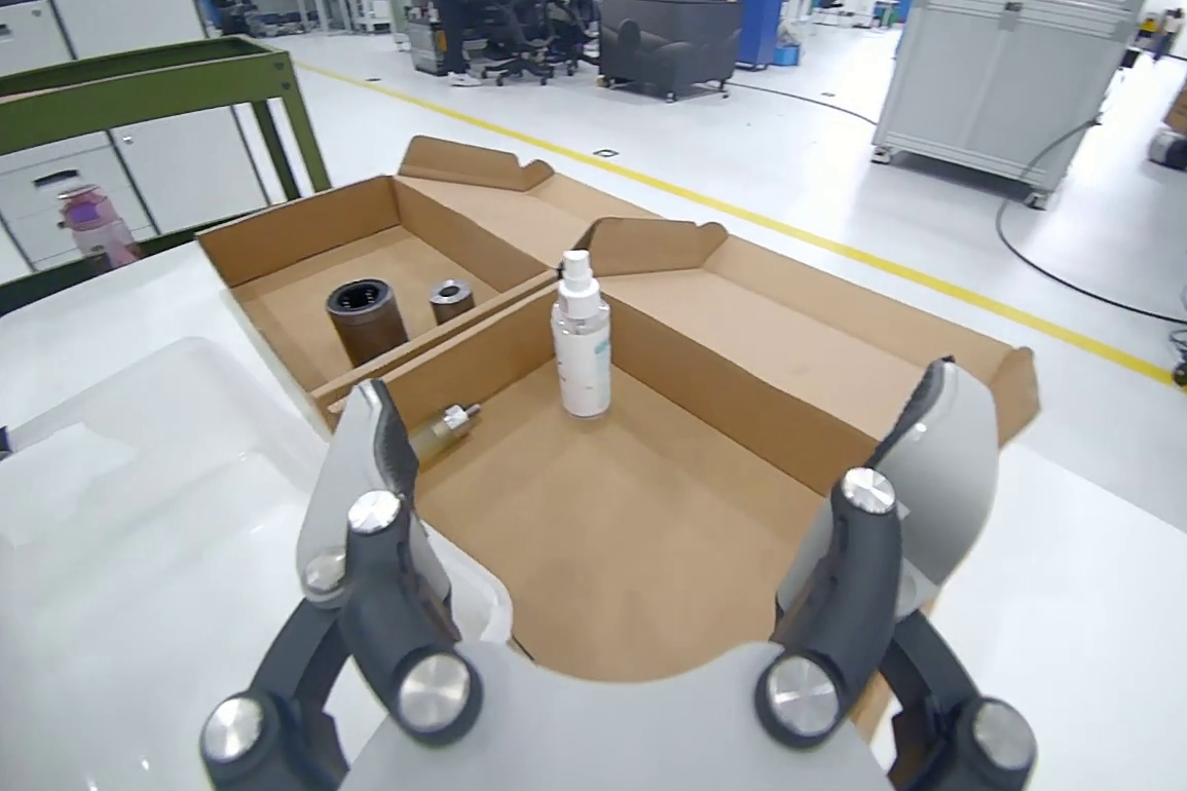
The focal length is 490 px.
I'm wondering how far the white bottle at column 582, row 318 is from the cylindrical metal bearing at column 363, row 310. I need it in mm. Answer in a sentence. The estimated distance from the white bottle at column 582, row 318 to the cylindrical metal bearing at column 363, row 310 is 179 millimetres.
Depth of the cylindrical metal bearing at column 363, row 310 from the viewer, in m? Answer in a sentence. The cylindrical metal bearing at column 363, row 310 is at a depth of 0.374 metres.
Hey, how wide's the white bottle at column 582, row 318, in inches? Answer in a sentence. The width of the white bottle at column 582, row 318 is 1.5 inches.
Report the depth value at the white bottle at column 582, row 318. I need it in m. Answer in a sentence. From where the picture was taken, the white bottle at column 582, row 318 is about 0.326 metres away.
